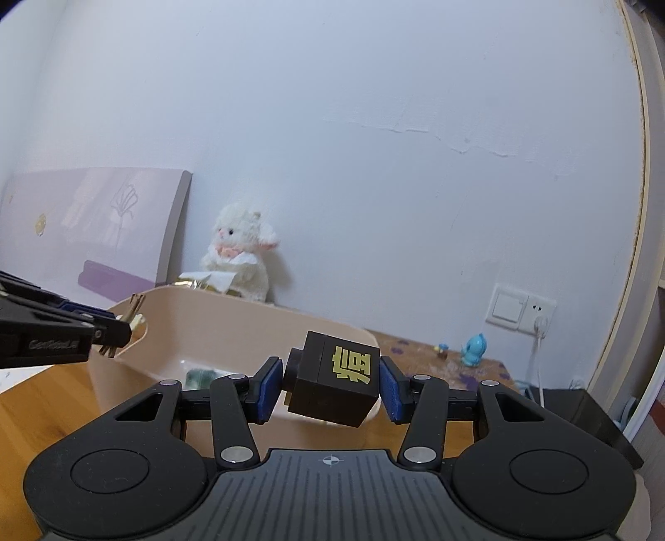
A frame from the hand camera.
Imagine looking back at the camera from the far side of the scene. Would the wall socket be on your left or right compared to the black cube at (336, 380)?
left

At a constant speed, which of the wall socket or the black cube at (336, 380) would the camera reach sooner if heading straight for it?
the black cube

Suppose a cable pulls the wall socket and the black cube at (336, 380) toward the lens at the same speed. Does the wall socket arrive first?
no

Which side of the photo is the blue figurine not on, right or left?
left

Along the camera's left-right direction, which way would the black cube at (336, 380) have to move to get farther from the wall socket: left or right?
left

